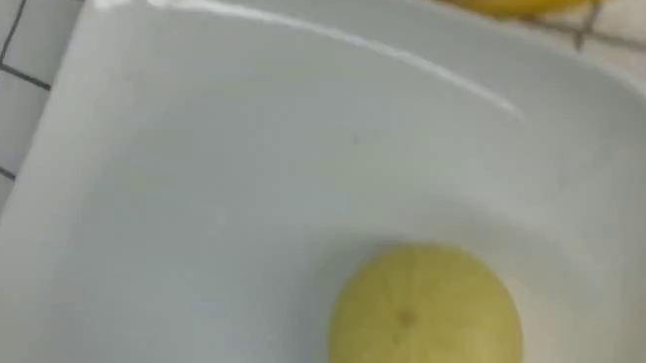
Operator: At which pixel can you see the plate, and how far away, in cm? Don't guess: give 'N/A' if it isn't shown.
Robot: column 146, row 172, 34 centimetres
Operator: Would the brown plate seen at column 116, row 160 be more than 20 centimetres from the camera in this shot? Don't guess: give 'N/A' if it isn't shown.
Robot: N/A
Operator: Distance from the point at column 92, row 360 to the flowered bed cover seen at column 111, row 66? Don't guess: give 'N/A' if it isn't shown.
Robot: N/A
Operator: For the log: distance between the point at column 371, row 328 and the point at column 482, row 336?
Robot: 3 centimetres
